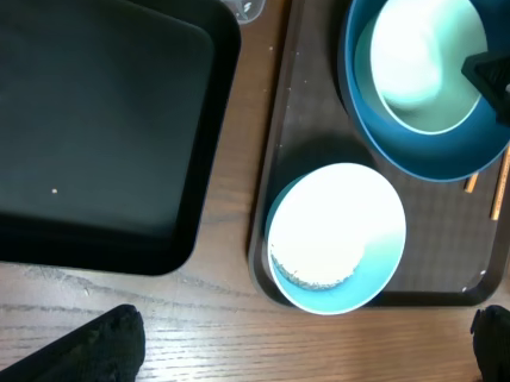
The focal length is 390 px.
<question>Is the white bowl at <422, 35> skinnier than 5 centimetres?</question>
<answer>No</answer>
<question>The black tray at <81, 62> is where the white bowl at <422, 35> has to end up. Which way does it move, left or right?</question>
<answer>left</answer>
